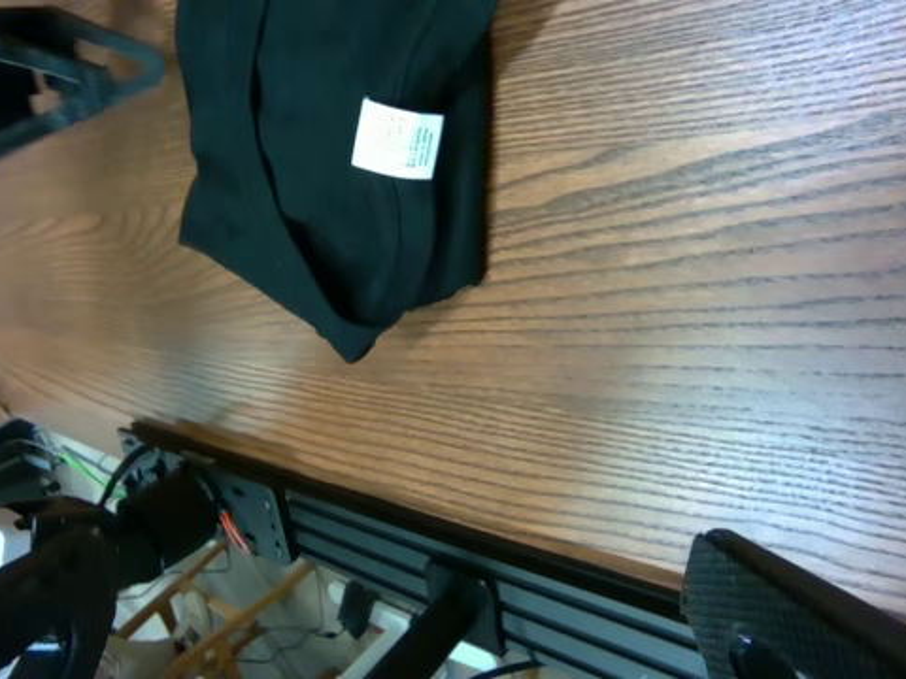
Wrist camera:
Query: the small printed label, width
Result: 33 mm
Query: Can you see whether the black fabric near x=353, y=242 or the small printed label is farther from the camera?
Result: the black fabric
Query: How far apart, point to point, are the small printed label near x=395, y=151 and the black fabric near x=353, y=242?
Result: 81 mm
